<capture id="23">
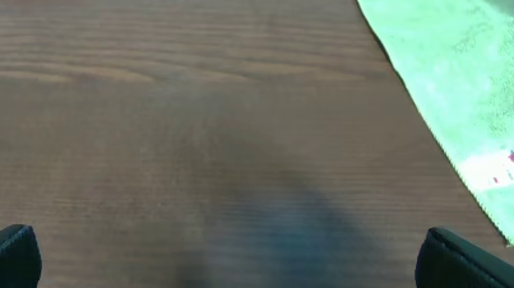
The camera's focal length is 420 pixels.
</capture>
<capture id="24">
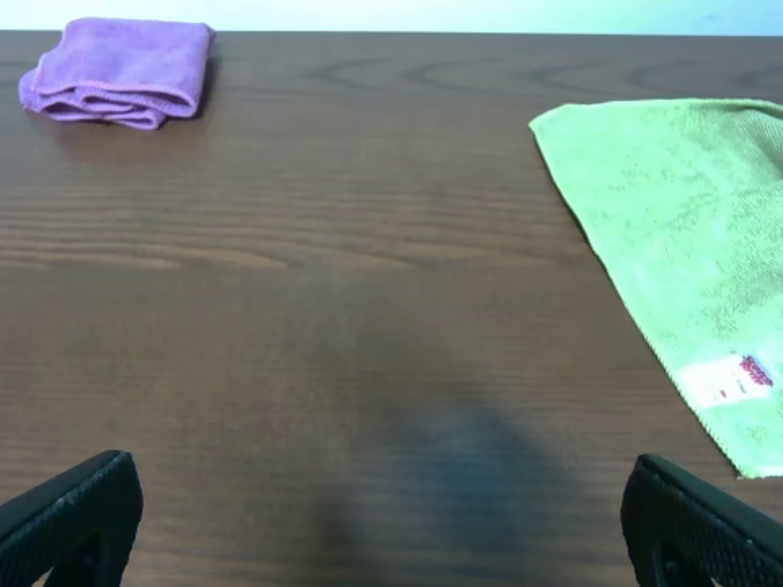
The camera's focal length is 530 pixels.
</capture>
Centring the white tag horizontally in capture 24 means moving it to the left.
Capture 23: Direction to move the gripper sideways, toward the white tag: right.
